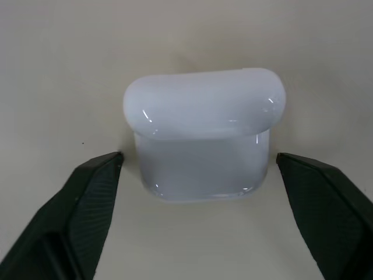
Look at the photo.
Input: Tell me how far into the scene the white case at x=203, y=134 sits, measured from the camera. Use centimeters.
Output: 7.1 cm
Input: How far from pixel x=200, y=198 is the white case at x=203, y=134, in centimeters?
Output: 3.9 cm
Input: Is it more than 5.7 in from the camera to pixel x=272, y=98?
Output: no
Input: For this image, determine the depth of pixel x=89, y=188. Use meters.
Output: 0.067 m
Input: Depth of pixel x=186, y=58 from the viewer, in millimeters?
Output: 95 mm
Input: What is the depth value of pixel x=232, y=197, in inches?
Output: 3.8 in
